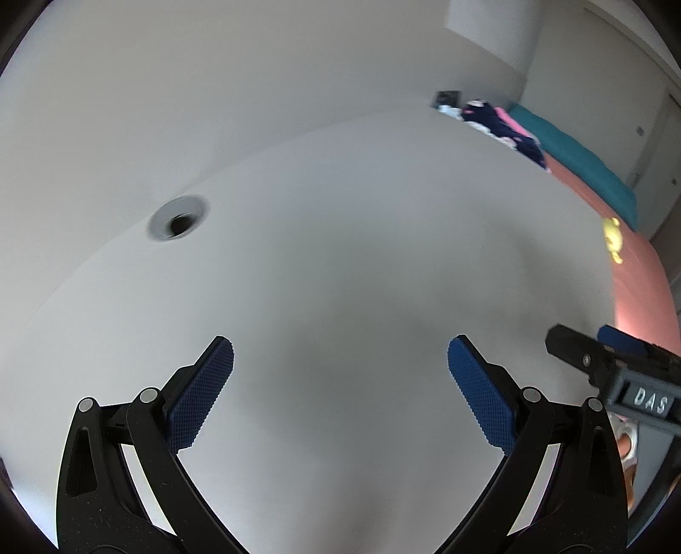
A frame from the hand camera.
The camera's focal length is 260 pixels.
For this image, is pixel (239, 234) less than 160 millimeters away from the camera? No
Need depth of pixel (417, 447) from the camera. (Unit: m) Pixel (417, 447) sits about 0.12 meters away.
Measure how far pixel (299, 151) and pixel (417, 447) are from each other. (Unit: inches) Close to 13 inches.
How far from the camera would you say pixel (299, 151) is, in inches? Depth: 12 inches.
